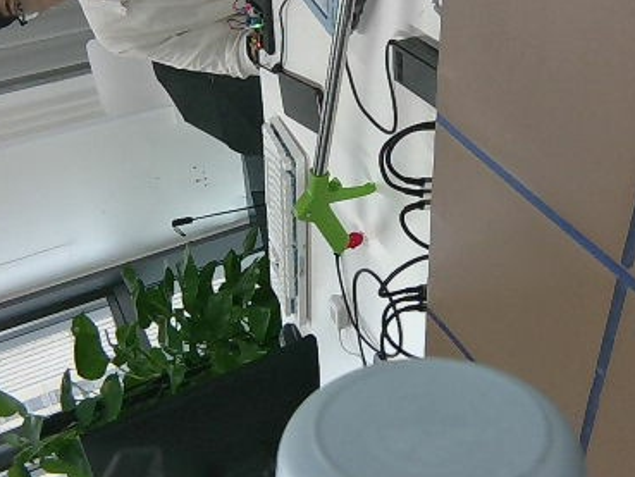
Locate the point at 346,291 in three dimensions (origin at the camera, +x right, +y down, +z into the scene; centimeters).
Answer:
(4.8, 8.6, 131.5)

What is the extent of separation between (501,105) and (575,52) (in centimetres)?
10.3

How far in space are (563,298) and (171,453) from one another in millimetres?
625

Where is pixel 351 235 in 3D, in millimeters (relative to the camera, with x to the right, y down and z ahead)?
(50, -5, 1175)

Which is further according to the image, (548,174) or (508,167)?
(508,167)

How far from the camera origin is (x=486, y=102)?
0.632 meters

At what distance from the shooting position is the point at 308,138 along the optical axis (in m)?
1.247

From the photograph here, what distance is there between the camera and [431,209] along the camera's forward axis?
0.784 metres

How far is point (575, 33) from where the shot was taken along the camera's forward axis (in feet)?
1.672

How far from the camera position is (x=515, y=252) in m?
0.668

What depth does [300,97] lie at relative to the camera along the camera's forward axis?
1.210 metres

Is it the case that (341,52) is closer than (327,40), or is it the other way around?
(341,52)

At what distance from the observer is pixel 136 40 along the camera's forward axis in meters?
1.637

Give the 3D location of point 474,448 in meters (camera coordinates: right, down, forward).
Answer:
(0.029, 0.039, 0.152)

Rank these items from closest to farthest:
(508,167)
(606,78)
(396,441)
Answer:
(396,441)
(606,78)
(508,167)

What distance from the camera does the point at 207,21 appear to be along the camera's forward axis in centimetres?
165.6

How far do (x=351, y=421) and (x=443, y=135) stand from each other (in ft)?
1.902

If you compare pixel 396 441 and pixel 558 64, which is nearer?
pixel 396 441

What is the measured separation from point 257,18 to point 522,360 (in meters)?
0.764

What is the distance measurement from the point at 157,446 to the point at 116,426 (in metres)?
0.079

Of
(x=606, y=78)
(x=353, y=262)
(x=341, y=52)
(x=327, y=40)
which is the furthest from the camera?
(x=353, y=262)

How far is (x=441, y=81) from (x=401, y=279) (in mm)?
415

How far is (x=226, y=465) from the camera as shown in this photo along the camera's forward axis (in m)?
1.139
